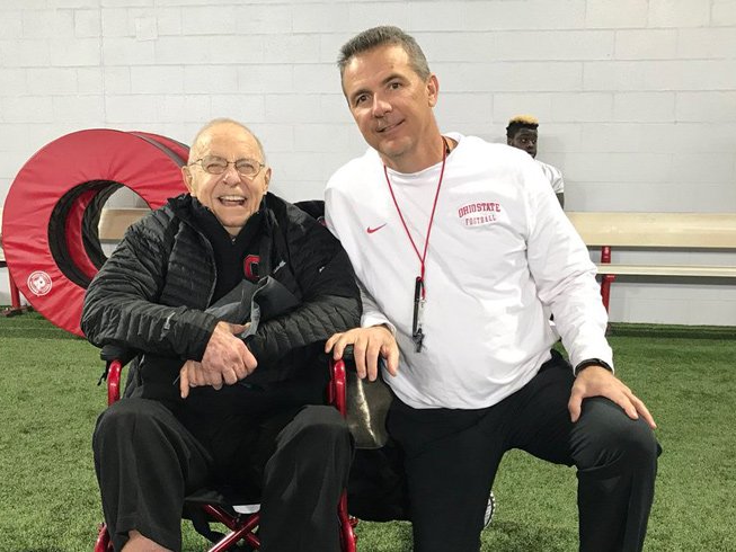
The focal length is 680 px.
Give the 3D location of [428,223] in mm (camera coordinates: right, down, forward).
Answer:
(142, -122, 1603)

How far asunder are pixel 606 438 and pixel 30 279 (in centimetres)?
327

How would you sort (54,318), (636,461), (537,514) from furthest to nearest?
(54,318) → (537,514) → (636,461)

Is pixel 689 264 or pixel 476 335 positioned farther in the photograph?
pixel 689 264

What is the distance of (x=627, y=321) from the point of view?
4.54 metres

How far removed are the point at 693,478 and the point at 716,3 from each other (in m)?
3.12

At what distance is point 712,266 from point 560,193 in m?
1.18

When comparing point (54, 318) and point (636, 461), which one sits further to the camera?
point (54, 318)

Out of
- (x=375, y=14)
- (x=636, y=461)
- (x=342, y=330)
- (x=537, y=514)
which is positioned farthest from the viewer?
(x=375, y=14)

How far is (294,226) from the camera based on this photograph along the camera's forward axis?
5.38ft

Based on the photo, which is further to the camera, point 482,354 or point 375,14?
point 375,14

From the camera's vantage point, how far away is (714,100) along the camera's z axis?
13.9ft

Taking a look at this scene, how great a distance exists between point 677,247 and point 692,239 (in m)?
0.10

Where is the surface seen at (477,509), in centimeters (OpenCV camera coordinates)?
(24, 51, 150)

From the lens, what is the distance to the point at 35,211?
3.63 meters

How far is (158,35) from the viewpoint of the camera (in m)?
4.50

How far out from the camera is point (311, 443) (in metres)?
1.30

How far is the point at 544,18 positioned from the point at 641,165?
1.10 m

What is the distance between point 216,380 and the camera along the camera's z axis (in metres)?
1.41

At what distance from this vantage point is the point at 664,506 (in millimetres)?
2096

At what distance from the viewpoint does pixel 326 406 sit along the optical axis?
1.42m

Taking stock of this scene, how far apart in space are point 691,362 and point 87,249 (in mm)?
3393

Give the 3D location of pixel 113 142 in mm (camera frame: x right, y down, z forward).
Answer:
(-1322, -693, 3502)
